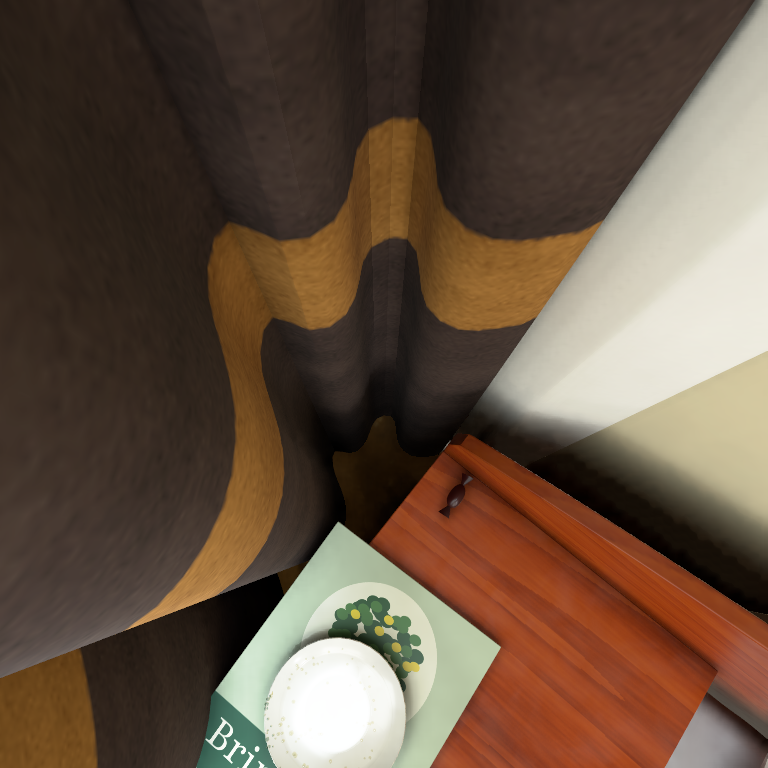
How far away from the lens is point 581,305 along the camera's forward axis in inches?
15.01

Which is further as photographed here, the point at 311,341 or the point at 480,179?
the point at 311,341

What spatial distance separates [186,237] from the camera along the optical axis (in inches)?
10.23

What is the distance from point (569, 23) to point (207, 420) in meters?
0.21

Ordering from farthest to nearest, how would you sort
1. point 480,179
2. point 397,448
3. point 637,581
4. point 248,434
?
point 397,448 > point 637,581 > point 248,434 > point 480,179

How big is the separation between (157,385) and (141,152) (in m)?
0.11

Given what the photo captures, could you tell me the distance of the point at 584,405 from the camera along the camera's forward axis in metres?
0.53

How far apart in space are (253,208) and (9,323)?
7.61 inches

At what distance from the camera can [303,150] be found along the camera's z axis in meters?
0.24

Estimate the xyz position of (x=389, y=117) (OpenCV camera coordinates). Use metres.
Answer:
(0.004, -0.173, 0.324)

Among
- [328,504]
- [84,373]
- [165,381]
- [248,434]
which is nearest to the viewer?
[84,373]

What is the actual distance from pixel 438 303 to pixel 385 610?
379 millimetres

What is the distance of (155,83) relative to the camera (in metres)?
0.20

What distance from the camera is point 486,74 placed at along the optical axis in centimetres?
21.0

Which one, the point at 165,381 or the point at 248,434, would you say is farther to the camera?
the point at 248,434

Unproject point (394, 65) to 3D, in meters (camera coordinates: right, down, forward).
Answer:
(0.006, -0.185, 0.289)

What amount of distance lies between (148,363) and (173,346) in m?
0.03

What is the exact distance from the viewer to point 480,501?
631 millimetres

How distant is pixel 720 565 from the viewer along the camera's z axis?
2.193ft

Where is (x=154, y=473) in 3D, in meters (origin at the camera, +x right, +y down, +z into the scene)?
(-0.080, 0.031, 0.174)

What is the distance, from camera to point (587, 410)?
0.54m

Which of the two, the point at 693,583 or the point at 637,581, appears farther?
the point at 637,581

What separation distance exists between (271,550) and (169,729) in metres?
0.20
